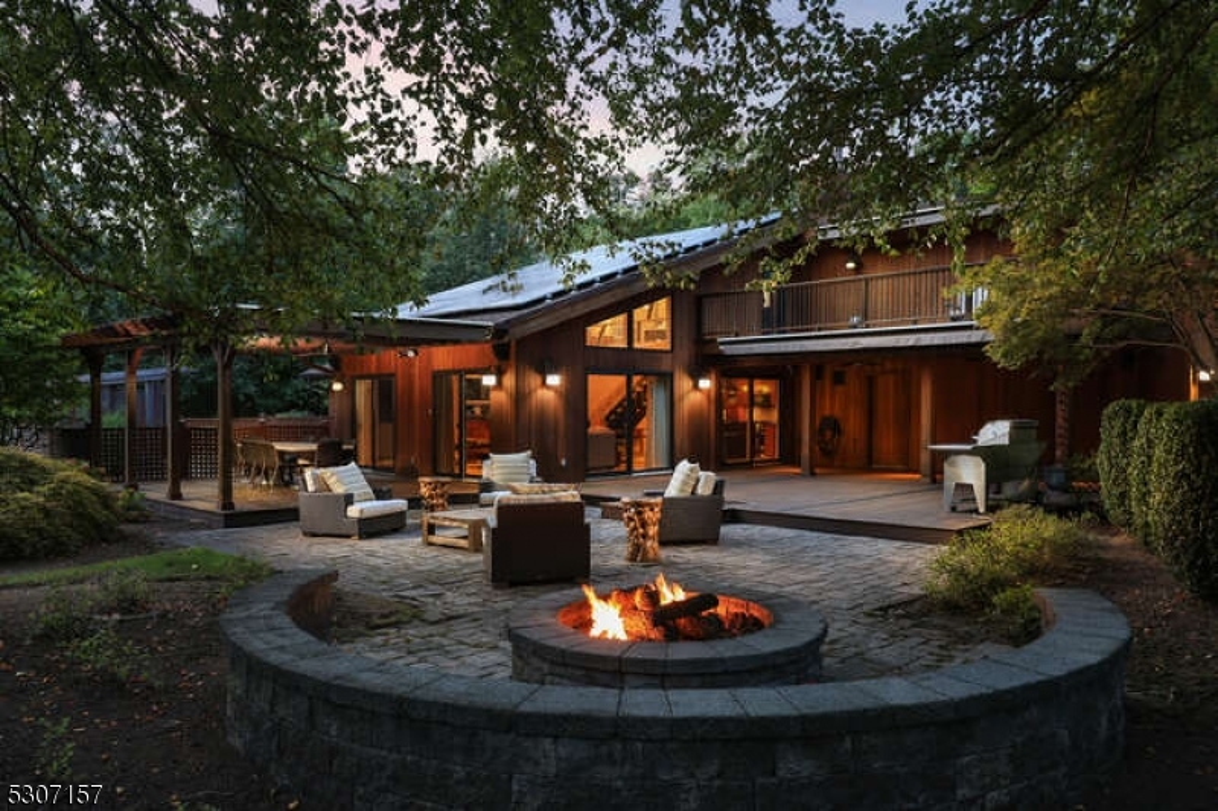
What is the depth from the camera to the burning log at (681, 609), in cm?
429.7
